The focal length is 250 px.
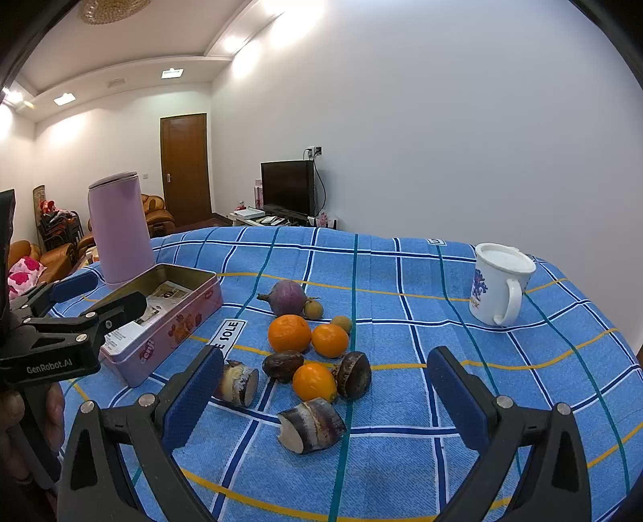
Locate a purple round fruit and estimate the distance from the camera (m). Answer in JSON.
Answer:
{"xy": [286, 298], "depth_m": 0.301}

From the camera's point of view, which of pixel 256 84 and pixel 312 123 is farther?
pixel 256 84

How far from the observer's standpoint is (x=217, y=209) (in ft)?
13.066

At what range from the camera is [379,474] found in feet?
0.436

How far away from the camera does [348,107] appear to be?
141.0 cm

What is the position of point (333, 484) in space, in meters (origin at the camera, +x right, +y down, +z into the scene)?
(0.006, 0.146, 0.128)

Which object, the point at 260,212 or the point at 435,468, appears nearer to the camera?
the point at 435,468

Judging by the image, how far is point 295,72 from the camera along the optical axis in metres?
1.635

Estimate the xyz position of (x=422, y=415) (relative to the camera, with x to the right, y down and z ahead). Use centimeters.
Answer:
(8.6, 12.1, 17.9)

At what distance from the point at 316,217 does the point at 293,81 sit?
52.12 inches

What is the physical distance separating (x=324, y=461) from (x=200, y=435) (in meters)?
0.105

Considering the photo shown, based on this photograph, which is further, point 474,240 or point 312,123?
point 312,123

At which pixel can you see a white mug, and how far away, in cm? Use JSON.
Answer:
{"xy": [498, 283], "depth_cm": 26.2}

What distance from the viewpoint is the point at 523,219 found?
85.6 cm

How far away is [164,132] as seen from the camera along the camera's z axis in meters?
3.004

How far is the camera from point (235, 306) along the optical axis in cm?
34.0

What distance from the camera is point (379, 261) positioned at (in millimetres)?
411

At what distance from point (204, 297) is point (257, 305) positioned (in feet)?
0.256

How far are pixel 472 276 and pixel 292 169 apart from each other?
179.6cm
